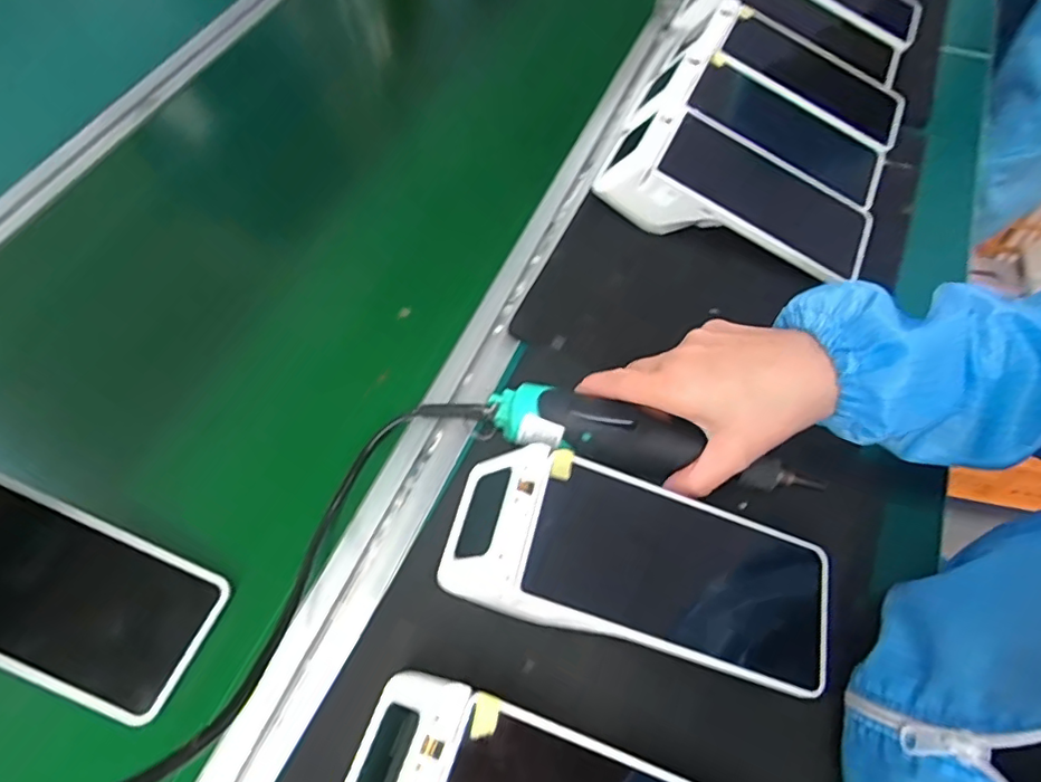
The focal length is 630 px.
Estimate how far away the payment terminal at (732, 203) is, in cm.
48.5
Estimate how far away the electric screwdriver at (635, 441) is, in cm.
38.1
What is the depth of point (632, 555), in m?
0.324
